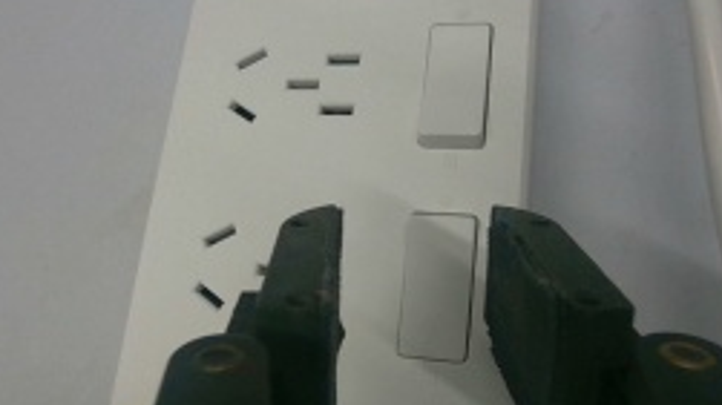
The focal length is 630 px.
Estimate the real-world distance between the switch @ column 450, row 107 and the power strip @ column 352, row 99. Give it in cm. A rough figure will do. 2
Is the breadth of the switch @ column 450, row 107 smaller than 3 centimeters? Yes.
